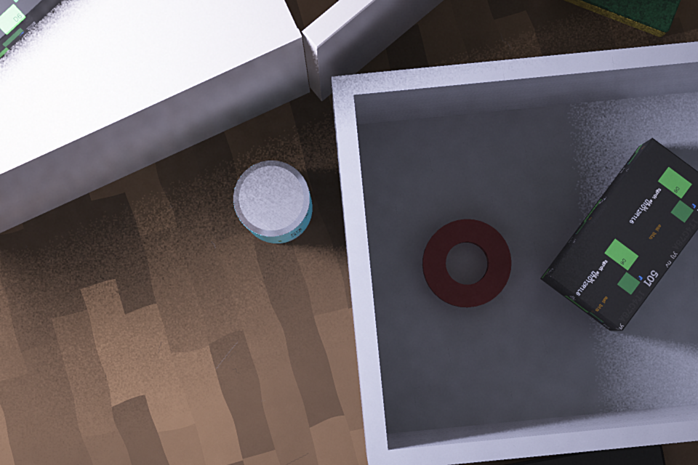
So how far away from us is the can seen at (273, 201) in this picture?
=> 5.1 ft.
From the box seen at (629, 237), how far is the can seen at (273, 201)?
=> 0.9 ft.
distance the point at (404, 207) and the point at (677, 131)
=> 0.7 ft.
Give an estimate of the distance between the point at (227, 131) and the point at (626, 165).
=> 1.0 ft.
